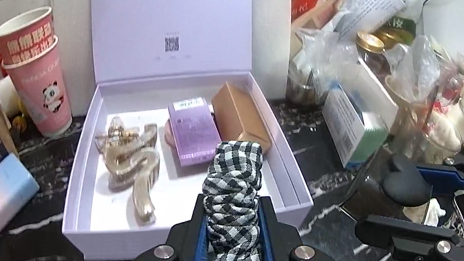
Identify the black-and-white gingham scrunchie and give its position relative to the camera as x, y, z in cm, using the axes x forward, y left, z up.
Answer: (10.4, 0.0, -2.1)
